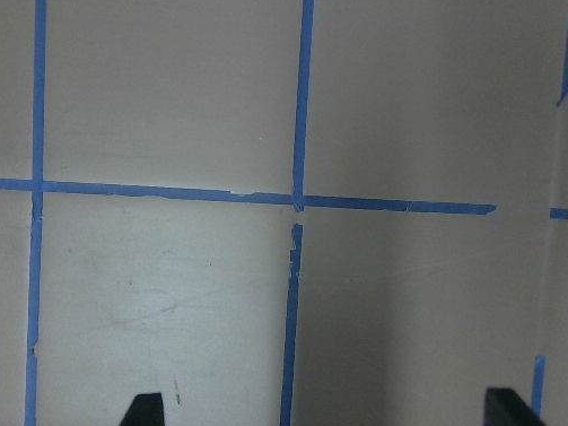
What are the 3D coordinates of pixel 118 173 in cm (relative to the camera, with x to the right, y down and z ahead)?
(-15.2, -3.6, 48.0)

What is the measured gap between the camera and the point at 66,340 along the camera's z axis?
48.9 cm

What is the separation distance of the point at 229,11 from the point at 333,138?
148 millimetres

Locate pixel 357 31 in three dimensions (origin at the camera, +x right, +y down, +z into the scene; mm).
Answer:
(67, -166, 477)

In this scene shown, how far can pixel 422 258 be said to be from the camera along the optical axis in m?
0.49

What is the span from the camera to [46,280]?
0.48 meters

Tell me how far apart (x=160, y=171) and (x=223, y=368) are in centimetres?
19.5

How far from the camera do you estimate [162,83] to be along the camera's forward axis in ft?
1.56

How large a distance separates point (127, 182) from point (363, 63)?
0.24 meters

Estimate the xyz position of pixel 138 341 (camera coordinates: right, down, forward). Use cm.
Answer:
(-13.7, 12.1, 49.1)

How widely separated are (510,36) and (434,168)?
0.14m

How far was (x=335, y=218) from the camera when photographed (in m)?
0.49

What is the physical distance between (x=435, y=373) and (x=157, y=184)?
12.47 inches

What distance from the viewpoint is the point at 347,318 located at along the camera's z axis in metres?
0.49

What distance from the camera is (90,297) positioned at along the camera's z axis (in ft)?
1.60

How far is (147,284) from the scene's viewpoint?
1.601 feet

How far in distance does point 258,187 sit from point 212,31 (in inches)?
5.78

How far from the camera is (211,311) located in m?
0.49
